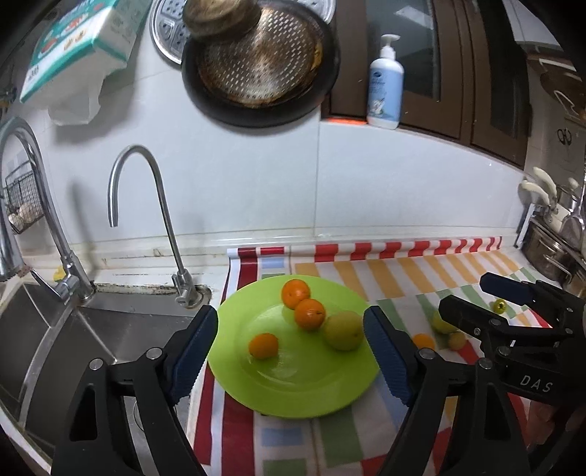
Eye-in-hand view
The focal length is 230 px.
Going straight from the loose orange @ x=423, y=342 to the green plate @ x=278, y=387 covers 18.5 cm.
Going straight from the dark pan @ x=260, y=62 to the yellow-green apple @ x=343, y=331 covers 34.7 cm.
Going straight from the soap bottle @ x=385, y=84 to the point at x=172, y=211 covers 43.6 cm.
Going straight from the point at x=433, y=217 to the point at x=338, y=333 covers 35.4 cm.
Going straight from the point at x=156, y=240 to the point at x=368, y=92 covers 50.4 cm.
